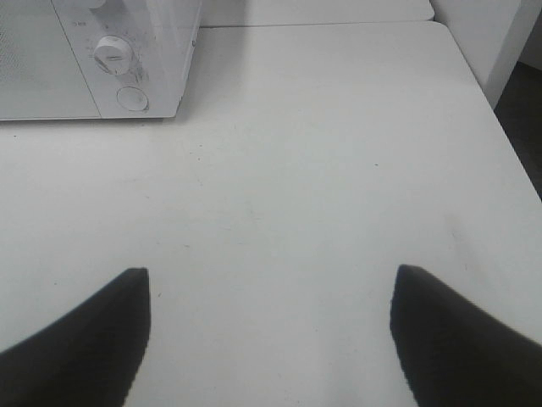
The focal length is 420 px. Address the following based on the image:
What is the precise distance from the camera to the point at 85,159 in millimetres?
505

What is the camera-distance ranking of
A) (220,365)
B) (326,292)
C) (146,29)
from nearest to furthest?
1. (220,365)
2. (326,292)
3. (146,29)

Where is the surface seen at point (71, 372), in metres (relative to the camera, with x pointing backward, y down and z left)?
(-0.075, 0.032, 0.035)

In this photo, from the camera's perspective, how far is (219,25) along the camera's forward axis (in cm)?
69.8

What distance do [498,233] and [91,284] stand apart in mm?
396

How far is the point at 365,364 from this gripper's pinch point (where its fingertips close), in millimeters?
262

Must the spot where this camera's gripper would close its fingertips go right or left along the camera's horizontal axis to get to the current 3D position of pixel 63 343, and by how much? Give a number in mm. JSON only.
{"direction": "left", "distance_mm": 38}

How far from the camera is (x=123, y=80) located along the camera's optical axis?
483 mm

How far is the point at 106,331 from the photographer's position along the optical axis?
90 millimetres

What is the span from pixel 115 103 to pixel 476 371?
19.71 inches

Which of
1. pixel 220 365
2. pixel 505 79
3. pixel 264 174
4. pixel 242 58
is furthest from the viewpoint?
pixel 242 58

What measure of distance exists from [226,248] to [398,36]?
1.490ft

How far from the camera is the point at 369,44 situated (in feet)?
2.143

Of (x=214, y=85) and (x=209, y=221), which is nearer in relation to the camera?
(x=209, y=221)

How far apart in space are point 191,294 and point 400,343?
0.299 meters

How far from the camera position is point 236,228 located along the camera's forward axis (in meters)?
0.434

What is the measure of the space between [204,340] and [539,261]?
316 mm

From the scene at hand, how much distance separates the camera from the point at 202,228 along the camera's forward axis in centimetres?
43.5

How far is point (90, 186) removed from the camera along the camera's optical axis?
47.8 centimetres

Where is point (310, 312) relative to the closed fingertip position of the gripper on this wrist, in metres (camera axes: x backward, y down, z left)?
(-0.253, 0.079, -0.035)

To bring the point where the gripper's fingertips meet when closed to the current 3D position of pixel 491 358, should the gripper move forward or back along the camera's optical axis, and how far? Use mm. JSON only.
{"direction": "back", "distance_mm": 47}

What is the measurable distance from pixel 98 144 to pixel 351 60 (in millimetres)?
370

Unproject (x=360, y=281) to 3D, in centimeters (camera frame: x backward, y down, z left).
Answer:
(-39.2, 8.7, -8.3)

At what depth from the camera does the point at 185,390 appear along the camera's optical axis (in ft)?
1.103

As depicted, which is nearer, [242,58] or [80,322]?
[80,322]

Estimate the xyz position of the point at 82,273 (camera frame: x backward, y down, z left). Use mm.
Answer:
(-407, 82, 179)

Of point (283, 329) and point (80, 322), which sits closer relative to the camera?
point (80, 322)
